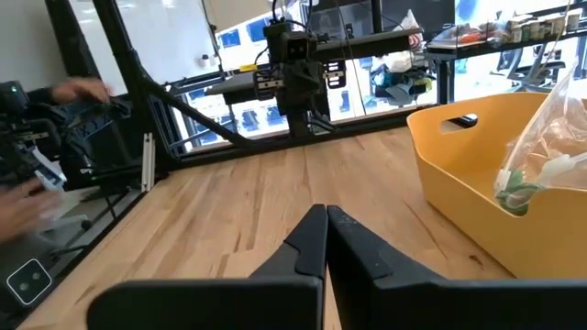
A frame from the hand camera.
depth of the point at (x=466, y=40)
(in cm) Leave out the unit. 195.4
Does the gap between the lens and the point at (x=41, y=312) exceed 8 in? Yes.
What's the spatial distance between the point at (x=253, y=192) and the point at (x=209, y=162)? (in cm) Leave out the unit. 25.6
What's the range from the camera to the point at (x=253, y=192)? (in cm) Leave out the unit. 55.4
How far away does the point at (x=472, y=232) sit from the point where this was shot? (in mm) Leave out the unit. 311
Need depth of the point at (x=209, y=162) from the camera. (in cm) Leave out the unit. 75.8
